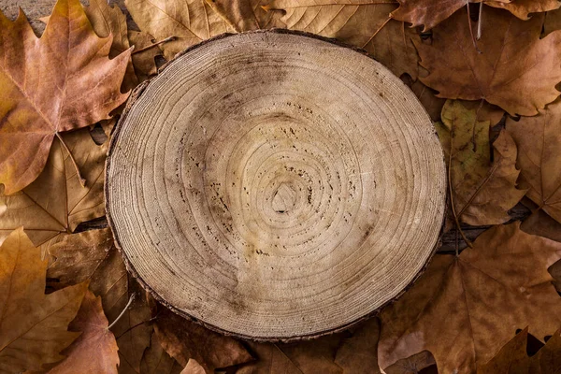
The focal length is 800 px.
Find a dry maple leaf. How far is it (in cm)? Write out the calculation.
Position in the image: (477, 167)
Edges: (454, 101), (497, 223)
Apparent size = √((497 − 454)² + (223 − 101)²) = 129 px
Real size ≈ 10.2 cm
Depth = focal length × real size ÷ apparent size = 800 × 10.2 ÷ 129 = 63.3 cm
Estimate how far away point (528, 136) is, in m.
0.629
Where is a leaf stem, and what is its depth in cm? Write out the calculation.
Position in the image: (451, 191)
Edges: (453, 122), (467, 246)
Apparent size = √((467 − 453)² + (246 − 122)²) = 125 px
Real size ≈ 9.8 cm
Depth = focal length × real size ÷ apparent size = 800 × 9.8 ÷ 125 = 62.7 cm
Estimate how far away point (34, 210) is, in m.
0.615
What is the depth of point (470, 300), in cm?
61.4
